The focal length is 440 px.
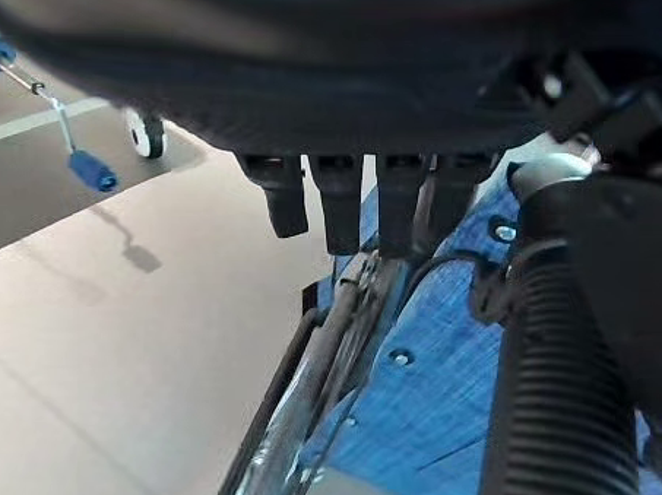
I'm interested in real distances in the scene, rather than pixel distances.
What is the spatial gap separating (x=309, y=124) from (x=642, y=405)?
0.071m

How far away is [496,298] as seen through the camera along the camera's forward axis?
0.159 m

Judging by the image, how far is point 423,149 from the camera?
0.085 m

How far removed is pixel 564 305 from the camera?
82 millimetres

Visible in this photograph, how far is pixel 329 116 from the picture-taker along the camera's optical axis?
70 millimetres

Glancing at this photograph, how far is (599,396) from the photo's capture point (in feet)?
0.220

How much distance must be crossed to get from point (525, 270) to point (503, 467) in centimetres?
5.1

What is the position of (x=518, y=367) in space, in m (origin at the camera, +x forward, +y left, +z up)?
(0.077, -0.035, -0.022)

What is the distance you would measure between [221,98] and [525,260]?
80 mm

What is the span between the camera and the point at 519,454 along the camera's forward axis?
6.5 cm

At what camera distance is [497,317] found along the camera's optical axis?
0.144 m

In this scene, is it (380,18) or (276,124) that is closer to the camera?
(380,18)

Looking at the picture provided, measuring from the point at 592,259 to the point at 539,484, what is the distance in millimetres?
35

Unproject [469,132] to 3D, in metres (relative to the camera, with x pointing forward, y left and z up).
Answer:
(0.077, -0.024, 0.020)

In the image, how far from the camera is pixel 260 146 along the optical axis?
8.5 centimetres
